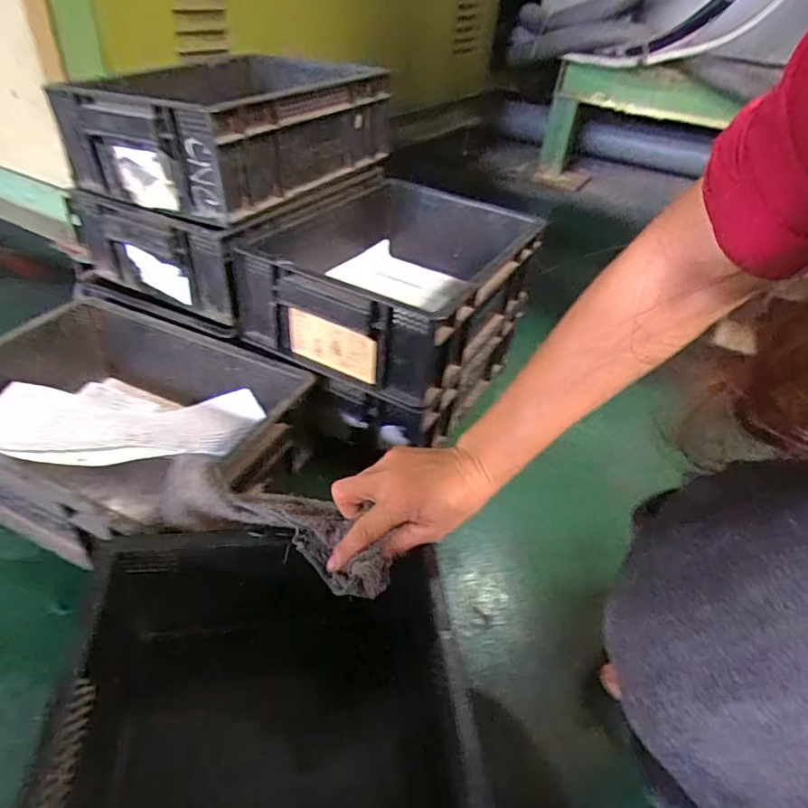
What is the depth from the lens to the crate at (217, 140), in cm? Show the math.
Edge pixels: (69, 167), (388, 115)
Physical size across the view ≈ 41.2 cm
Apparent size = √((388 − 69)² + (167 − 115)²) = 323 px
Focal length ≈ 550 px
Depth = focal length × physical size ÷ apparent size = 550 × 41.2 ÷ 323 = 70.2 cm
